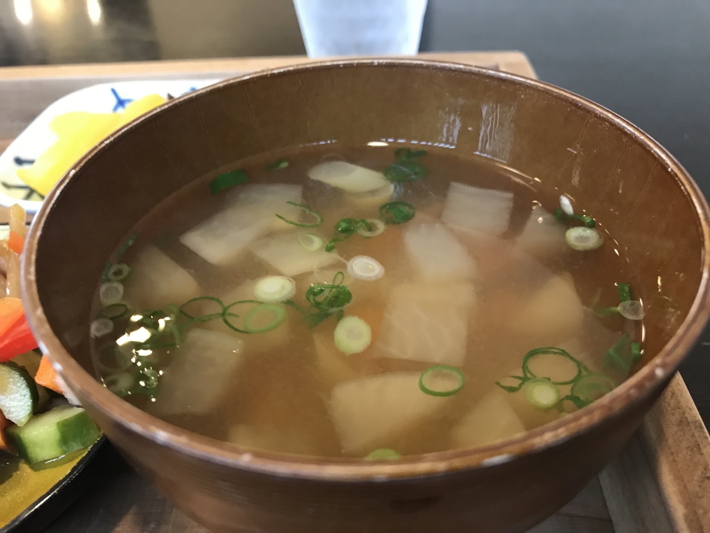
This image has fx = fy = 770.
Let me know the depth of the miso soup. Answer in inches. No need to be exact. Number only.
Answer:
5
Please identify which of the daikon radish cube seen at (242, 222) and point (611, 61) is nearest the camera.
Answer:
daikon radish cube seen at (242, 222)
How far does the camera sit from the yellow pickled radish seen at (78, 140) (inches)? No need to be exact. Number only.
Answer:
7
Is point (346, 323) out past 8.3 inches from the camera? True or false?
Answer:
False
